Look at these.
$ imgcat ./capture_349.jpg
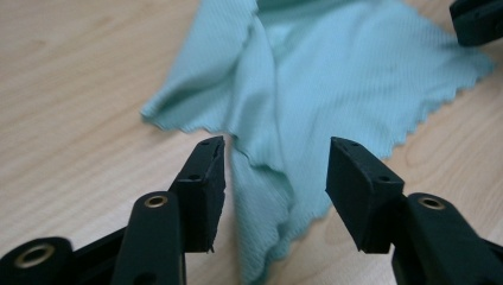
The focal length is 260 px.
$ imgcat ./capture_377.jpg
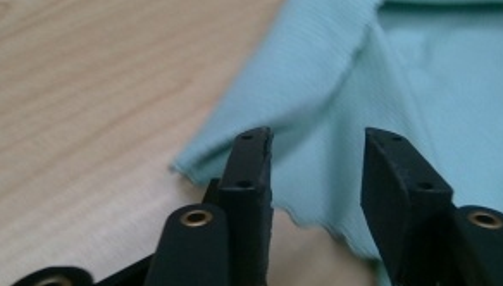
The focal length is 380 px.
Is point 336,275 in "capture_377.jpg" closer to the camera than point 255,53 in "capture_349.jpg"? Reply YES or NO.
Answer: YES
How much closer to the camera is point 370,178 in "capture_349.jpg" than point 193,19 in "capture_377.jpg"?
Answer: 12.1 centimeters
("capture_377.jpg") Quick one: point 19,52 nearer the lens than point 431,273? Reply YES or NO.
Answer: NO
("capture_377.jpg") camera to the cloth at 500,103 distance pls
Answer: 16.2 centimeters
